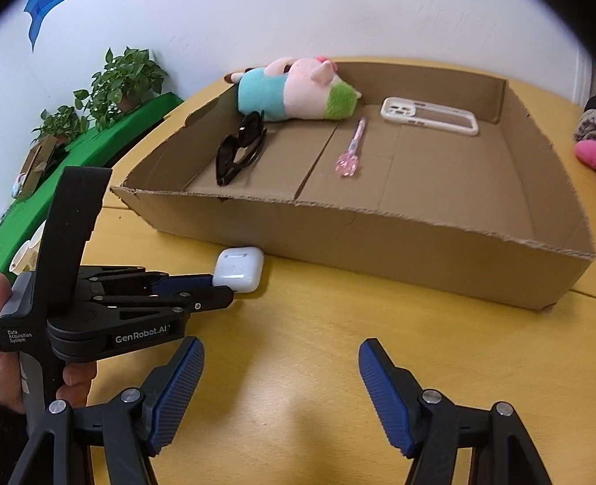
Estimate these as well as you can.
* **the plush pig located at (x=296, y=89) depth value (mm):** 337
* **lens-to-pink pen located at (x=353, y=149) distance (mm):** 305
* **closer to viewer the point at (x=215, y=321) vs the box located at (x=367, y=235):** box located at (x=367, y=235)
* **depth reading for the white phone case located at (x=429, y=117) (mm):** 349
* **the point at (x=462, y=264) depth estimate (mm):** 149
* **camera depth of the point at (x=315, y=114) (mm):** 359
